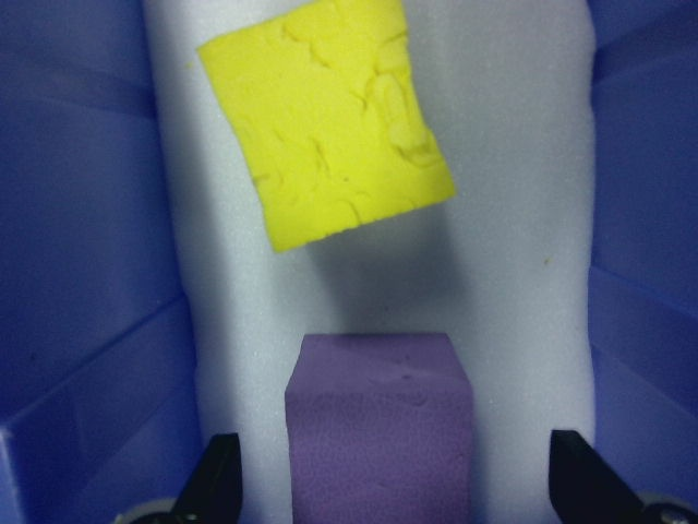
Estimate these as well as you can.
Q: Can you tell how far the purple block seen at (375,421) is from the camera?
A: 157mm
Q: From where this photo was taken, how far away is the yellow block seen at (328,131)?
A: 140mm
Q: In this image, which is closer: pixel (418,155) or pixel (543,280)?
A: Pixel (418,155)
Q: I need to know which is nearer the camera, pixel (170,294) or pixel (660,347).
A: Pixel (660,347)
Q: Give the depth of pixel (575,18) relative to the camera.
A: 187mm
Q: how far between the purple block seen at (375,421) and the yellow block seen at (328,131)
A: 88mm
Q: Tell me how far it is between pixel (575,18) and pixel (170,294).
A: 187mm
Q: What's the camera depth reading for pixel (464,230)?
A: 205mm
